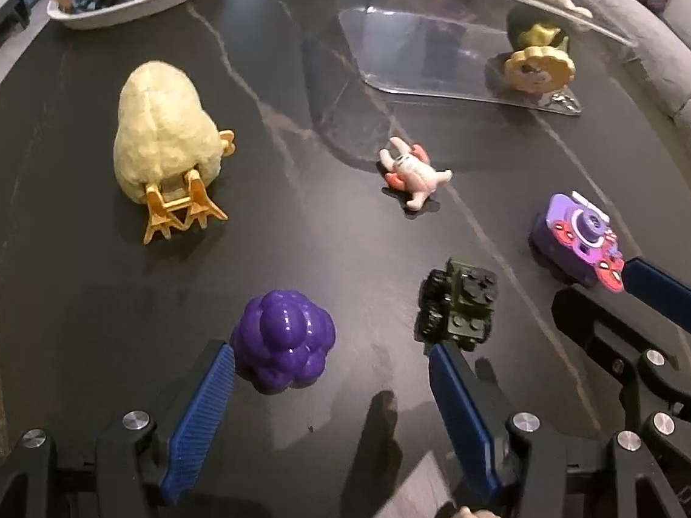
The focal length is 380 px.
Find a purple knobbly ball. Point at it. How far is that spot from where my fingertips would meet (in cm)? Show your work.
Where the fingertips would meet: at (330, 348), depth ~ 13.1 cm
Purple knobbly ball: at (281, 341), depth ~ 12.6 cm
Ahead = object depth - fingertip depth = 12.6 - 13.1 = -0.5 cm
Right of the fingertips ~ -1.7 cm
Down from the fingertips ~ -0.3 cm
Distance = sqrt(ahead**2 + right**2 + down**2) = sqrt((-0.5)**2 + (-1.7)**2 + (-0.3)**2) = 1.8 cm
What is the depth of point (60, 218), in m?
0.17
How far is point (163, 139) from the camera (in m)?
0.13
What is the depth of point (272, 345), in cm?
12.6
